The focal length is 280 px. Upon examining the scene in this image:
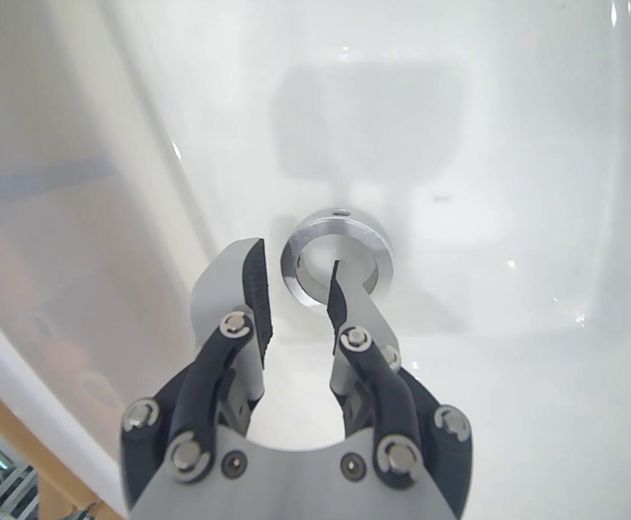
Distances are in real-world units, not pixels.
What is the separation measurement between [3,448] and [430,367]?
165.01 inches

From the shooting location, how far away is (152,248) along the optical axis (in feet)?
0.491

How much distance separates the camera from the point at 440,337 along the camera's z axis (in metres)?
0.147

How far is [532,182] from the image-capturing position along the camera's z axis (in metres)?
0.110

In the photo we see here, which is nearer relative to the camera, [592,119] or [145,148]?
[592,119]

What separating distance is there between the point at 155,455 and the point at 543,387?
0.184 m

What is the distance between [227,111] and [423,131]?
80 mm

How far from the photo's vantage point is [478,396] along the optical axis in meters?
0.160

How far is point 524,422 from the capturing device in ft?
0.532

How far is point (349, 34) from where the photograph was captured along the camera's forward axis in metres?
0.100

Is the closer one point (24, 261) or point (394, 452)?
point (394, 452)

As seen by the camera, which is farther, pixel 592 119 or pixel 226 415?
pixel 592 119

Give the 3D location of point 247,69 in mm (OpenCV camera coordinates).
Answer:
(-27, -76, 110)

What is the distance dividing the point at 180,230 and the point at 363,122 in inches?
4.15

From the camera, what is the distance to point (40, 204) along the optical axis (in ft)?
0.328

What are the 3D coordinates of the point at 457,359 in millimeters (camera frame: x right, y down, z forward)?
(76, 53, 152)

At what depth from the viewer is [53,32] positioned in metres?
0.109
